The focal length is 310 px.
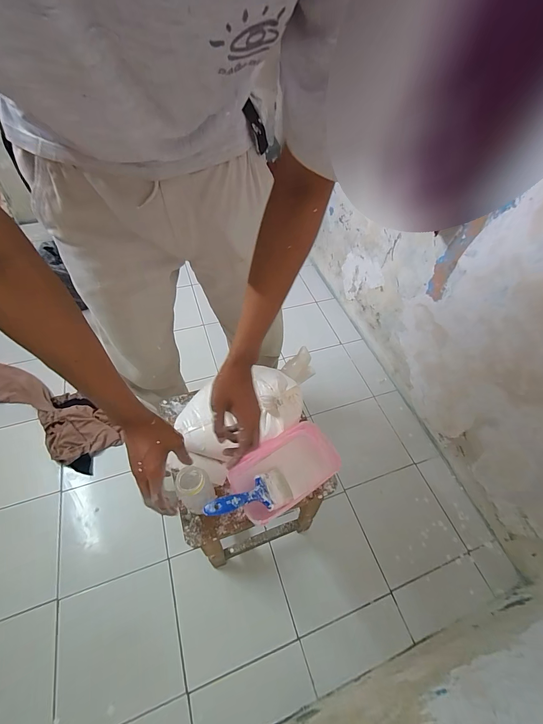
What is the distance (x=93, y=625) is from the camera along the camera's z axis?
2.760 feet

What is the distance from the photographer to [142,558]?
3.180ft

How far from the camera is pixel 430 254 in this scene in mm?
1027

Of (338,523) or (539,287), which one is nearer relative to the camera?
(539,287)

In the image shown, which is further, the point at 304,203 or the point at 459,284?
the point at 459,284

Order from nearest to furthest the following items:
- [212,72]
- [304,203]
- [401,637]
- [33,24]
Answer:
[33,24] → [212,72] → [304,203] → [401,637]

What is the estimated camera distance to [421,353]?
1.15 metres

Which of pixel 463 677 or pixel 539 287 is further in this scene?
pixel 539 287

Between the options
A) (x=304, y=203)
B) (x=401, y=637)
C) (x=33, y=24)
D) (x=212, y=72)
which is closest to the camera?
(x=33, y=24)

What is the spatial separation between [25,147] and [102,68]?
0.29 meters

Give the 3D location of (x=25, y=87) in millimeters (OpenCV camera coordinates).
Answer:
(-166, -185, 206)

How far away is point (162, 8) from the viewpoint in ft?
0.60

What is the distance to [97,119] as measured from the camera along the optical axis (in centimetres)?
24.0

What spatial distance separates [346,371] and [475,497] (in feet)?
2.18

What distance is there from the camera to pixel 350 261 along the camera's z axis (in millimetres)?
1454

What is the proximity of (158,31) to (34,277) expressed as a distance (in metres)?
0.24

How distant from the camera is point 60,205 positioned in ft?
1.42

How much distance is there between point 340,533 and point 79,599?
79.1cm

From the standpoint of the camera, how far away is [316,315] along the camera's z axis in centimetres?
159.7

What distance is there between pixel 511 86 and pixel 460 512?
121.3 centimetres

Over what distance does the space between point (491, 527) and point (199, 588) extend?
96.2cm

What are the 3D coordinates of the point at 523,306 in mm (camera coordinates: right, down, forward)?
(640, -141, 780)

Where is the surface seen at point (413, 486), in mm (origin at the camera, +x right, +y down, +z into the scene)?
(515, 451, 1113)
